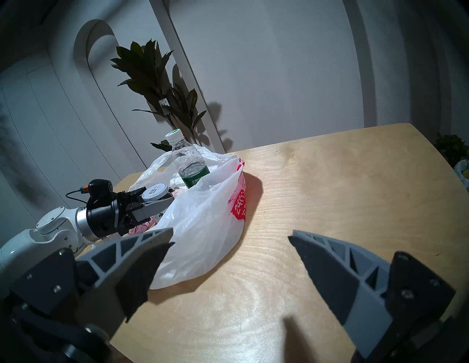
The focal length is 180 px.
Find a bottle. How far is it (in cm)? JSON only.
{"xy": [191, 166], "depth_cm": 35.6}
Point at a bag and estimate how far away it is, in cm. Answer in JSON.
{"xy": [206, 216], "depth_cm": 28.4}
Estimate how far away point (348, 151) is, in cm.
39.4
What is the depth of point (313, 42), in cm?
102.9
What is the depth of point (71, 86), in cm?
181.6
